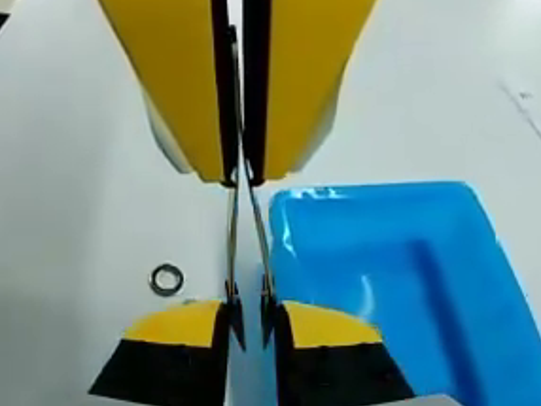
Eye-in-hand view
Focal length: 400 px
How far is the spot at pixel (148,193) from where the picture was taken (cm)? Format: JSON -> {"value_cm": 24.6}
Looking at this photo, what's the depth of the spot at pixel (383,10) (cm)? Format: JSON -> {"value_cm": 47.7}
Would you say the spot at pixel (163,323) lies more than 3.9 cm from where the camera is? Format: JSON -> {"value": true}
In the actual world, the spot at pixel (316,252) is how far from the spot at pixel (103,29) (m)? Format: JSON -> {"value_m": 0.307}
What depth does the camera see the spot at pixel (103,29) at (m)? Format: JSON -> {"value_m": 0.353}
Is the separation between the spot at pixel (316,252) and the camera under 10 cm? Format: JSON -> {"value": false}
